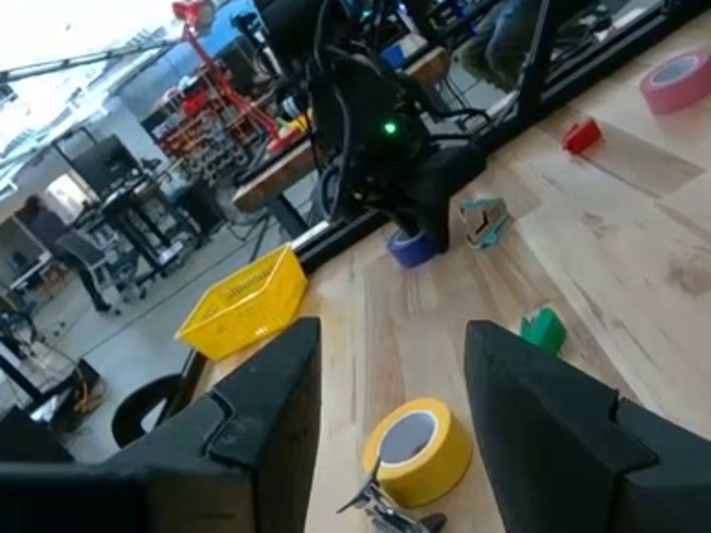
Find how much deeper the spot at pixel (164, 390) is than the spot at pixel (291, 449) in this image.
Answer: Roughly 62.6 cm.
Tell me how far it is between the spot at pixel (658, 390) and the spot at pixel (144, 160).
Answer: Roughly 448.9 cm.
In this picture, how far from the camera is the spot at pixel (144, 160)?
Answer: Roughly 436.5 cm.
